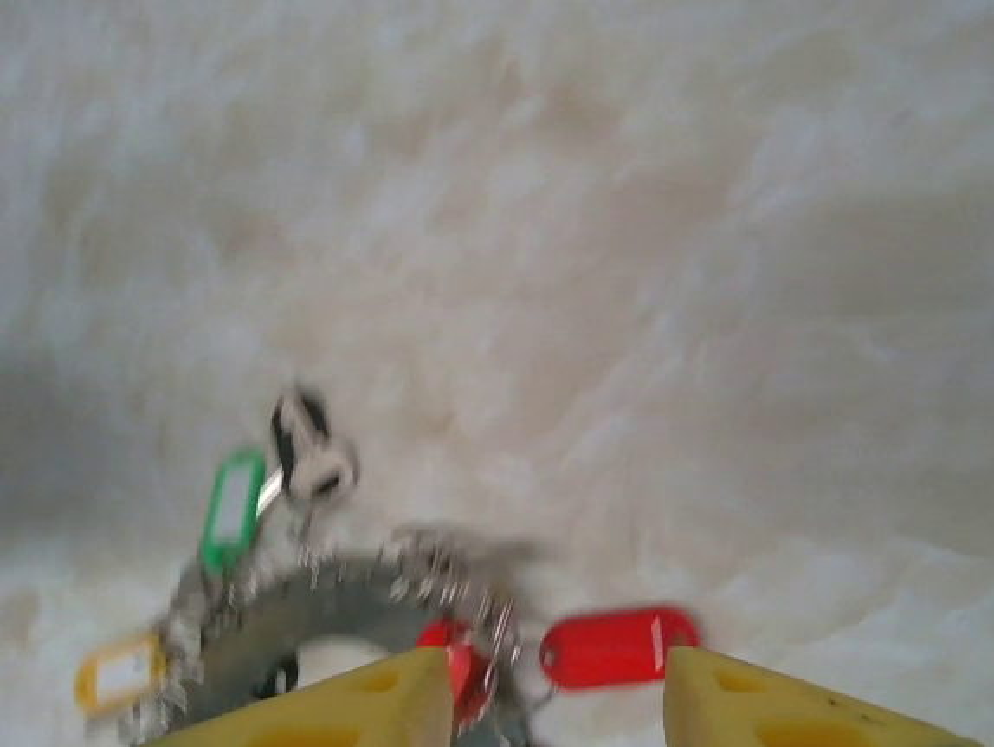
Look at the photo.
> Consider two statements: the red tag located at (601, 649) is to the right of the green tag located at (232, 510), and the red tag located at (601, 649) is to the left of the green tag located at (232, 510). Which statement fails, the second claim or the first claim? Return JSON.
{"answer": "the second claim"}
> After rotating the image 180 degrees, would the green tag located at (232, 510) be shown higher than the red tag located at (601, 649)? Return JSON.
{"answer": "no"}
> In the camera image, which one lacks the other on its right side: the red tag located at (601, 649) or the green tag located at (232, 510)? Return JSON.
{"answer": "the red tag"}
